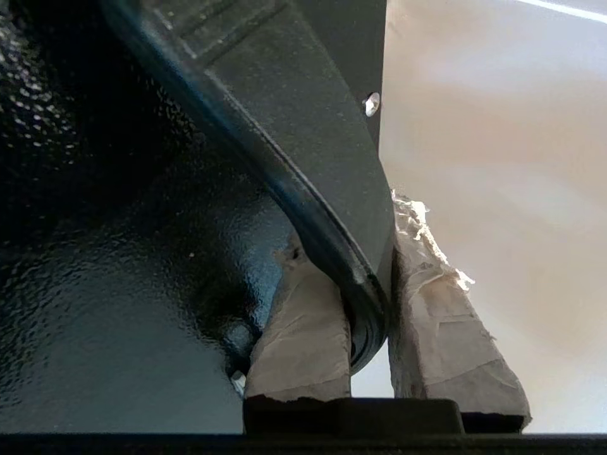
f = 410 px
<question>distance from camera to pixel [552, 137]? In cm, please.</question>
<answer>36.4</answer>
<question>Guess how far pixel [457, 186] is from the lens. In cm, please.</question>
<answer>40.3</answer>
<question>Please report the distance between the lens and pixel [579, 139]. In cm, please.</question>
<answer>35.4</answer>
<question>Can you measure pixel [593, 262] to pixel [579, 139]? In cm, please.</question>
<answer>11.2</answer>
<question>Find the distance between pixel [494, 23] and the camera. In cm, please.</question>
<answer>38.9</answer>
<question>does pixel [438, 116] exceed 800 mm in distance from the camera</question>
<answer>Nope.</answer>
